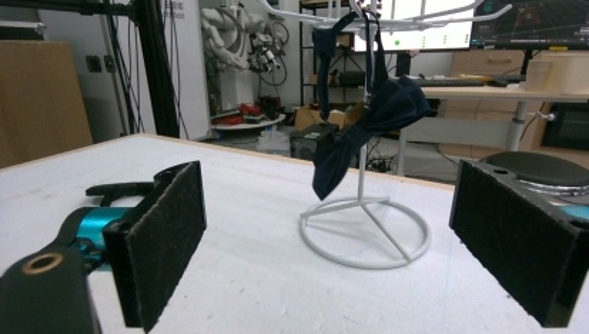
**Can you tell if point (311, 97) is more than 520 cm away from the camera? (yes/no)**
no

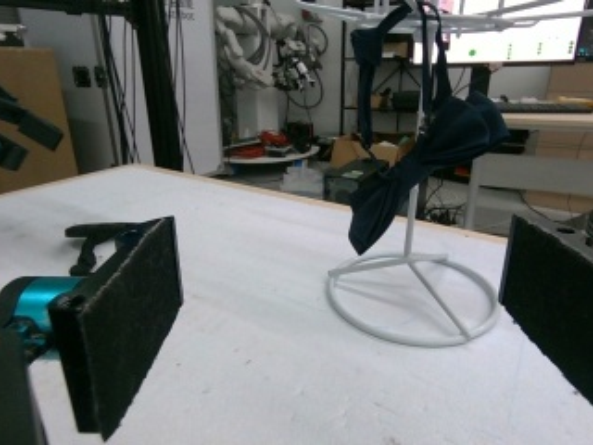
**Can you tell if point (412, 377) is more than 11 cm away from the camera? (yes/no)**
yes

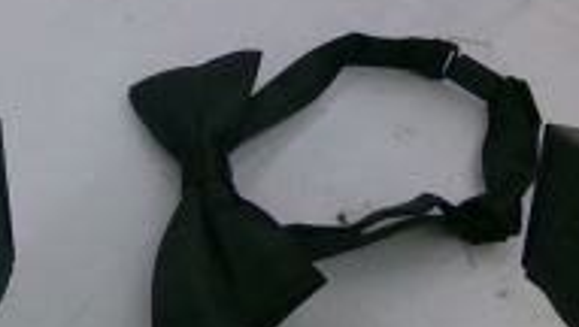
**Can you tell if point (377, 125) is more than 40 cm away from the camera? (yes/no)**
no

